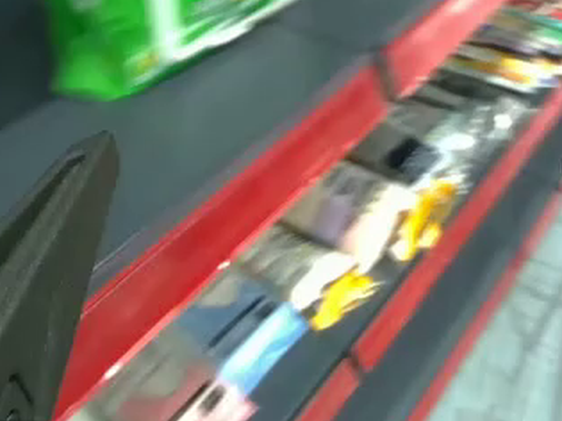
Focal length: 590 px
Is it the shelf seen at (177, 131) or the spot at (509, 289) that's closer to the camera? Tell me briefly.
The shelf seen at (177, 131) sits closer.
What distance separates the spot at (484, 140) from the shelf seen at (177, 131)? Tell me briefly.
That's roughly 68.3 cm.
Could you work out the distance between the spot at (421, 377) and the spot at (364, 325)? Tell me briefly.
Around 40.7 cm.
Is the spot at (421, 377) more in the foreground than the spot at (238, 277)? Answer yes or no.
no
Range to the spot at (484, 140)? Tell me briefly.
I'd estimate 91.8 cm.
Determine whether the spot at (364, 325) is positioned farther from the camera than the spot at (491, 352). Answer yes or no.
no
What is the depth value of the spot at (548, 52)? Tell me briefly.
109.2 cm from the camera.
